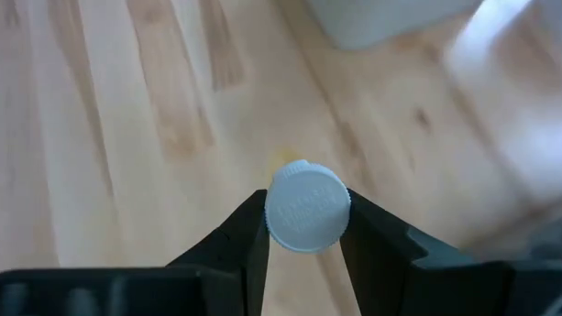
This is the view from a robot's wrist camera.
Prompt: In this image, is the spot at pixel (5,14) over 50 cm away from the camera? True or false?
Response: False.

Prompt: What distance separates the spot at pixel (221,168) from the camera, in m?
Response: About 0.238 m.

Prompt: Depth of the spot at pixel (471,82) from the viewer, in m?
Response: I'd estimate 0.265 m.

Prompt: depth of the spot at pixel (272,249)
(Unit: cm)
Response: Somewhere near 22.0 cm.

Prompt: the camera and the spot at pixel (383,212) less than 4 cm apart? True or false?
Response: False.

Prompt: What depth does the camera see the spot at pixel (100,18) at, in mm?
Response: Around 283 mm.

